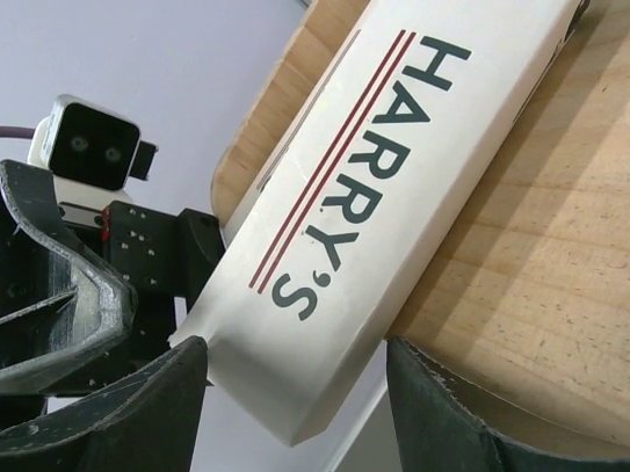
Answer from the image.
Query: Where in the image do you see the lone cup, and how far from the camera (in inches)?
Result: Not in the image
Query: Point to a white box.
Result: (400, 197)
